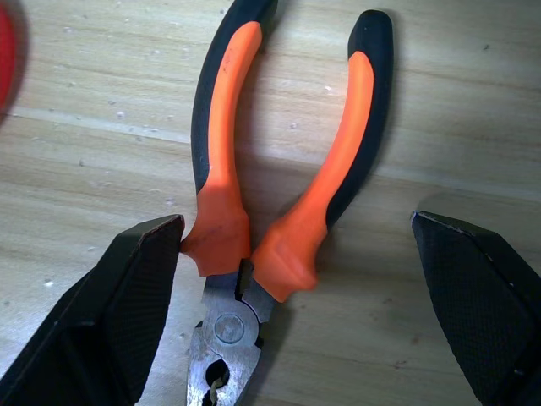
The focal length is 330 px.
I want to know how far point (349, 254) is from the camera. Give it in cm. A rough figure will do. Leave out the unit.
11
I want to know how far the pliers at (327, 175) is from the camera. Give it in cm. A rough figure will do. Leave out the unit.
10
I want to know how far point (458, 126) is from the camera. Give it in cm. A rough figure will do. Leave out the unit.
11
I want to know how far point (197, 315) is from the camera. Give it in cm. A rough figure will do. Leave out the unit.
11
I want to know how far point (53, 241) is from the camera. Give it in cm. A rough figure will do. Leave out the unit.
12
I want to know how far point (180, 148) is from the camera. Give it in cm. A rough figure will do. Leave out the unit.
12
